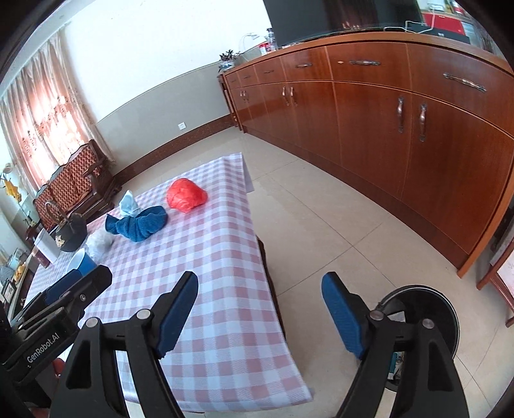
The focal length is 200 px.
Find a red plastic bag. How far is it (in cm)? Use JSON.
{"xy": [184, 195], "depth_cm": 31.9}
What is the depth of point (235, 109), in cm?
195.2
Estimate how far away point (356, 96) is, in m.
0.601
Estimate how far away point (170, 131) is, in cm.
223.7
